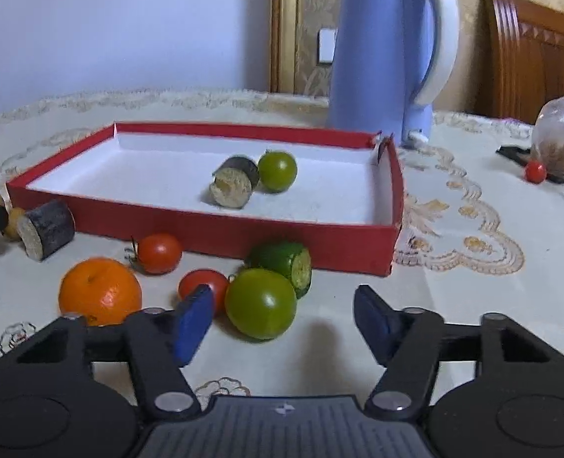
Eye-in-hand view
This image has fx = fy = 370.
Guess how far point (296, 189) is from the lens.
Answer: 32.4 cm
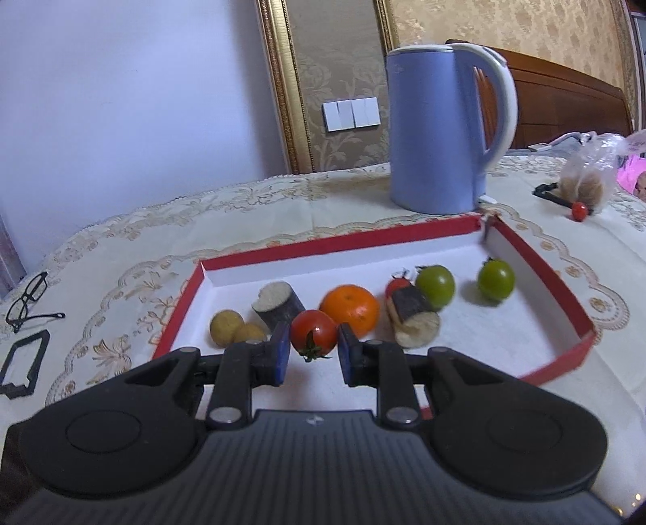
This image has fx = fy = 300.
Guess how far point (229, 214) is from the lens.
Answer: 50.1 cm
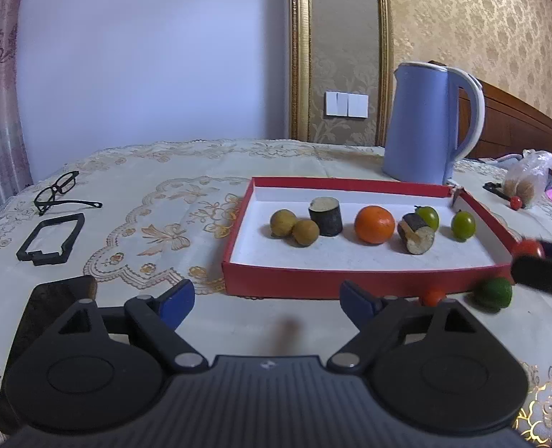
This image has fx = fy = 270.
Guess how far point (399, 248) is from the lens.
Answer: 26.9 cm
